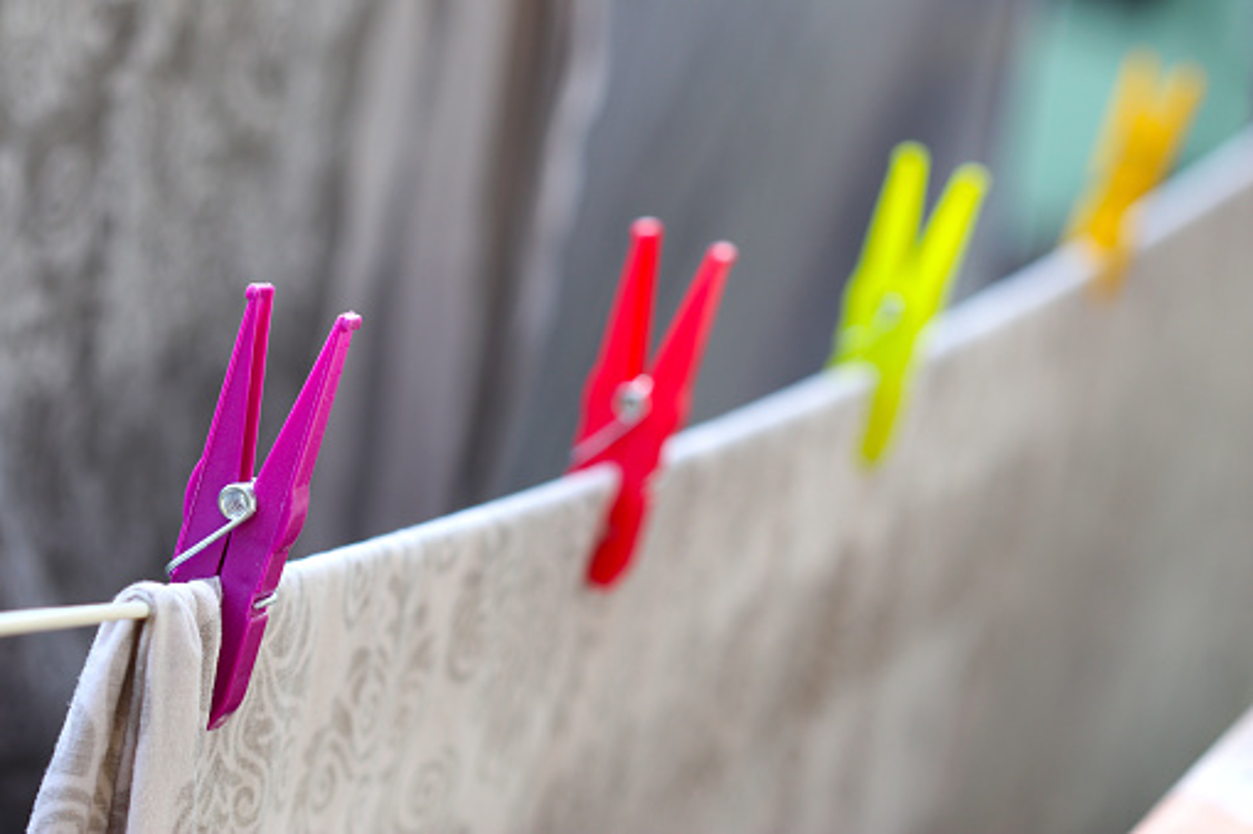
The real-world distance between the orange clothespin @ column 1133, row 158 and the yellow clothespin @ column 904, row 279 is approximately 17.3 centimeters.
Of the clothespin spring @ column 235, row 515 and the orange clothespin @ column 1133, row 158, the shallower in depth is the clothespin spring.
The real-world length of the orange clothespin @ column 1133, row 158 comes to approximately 7.0 centimeters.
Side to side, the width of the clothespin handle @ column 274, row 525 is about 0.9 centimeters.
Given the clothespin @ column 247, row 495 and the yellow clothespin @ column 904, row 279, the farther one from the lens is the yellow clothespin.
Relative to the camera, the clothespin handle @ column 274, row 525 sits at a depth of 37.7 centimeters.
